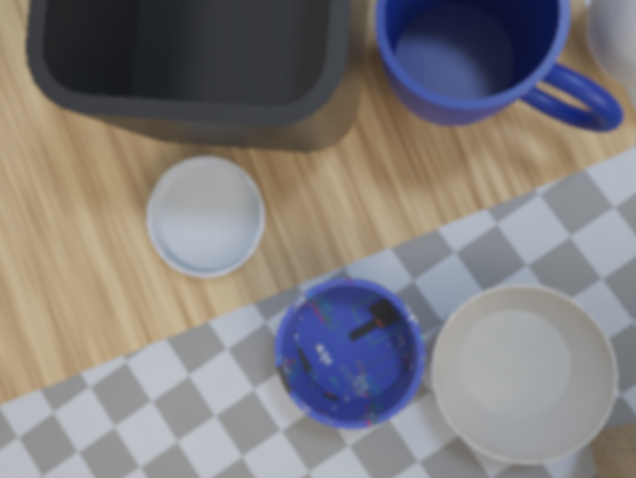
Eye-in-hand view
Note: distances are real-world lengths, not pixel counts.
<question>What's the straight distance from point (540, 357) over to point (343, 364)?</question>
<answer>10.0 cm</answer>
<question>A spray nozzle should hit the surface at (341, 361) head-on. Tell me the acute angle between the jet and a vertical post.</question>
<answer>0°</answer>
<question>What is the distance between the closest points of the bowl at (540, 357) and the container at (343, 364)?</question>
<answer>0.4 cm</answer>
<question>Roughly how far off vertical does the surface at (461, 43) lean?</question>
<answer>90°</answer>
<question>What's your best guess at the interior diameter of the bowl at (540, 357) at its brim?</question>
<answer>8.3 cm</answer>
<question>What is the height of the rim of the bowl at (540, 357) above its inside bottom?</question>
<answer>2.4 cm</answer>
